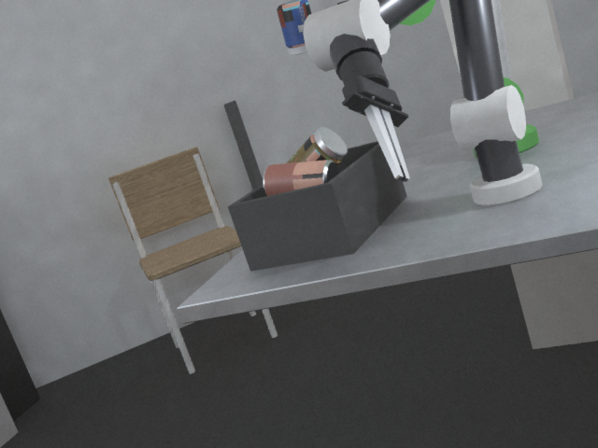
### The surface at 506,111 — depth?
roughly 3.7 feet

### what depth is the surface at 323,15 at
roughly 3.4 feet

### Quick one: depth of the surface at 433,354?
roughly 8.3 feet

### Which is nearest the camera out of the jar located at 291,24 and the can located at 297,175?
the can

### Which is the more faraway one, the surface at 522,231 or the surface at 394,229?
the surface at 394,229

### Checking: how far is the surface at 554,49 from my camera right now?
roughly 6.6 feet

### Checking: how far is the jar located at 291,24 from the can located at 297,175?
roughly 1.3 feet

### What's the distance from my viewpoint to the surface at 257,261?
roughly 4.1 feet

